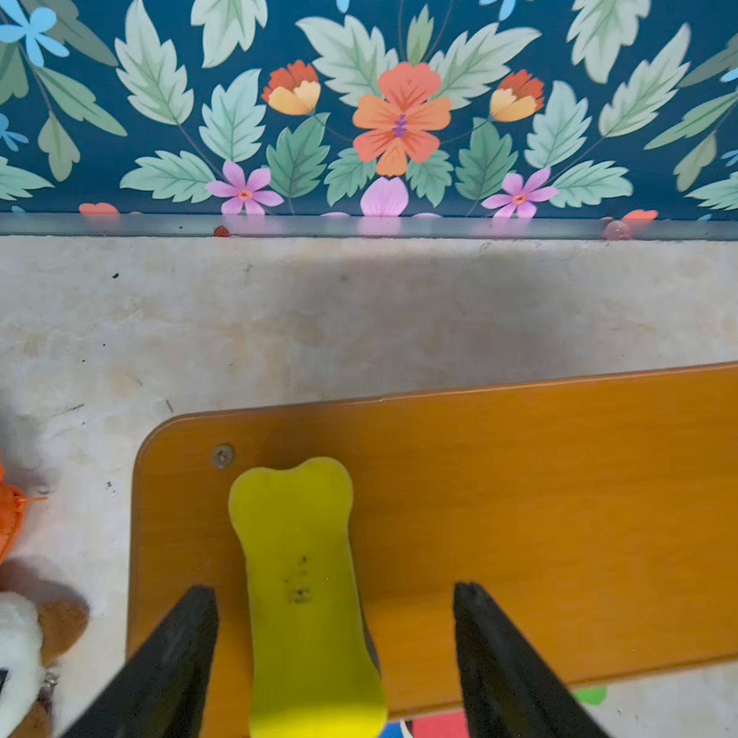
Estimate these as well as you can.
> Which way should you move, and how far in each direction, so you point directly at the yellow eraser?
(A) 0.01 meters left and 0.03 meters up
(B) 0.01 meters left and 0.03 meters down
B
> The yellow eraser — depth?
(A) 0.04 meters
(B) 0.11 meters
(C) 0.07 meters
(D) 0.02 meters
B
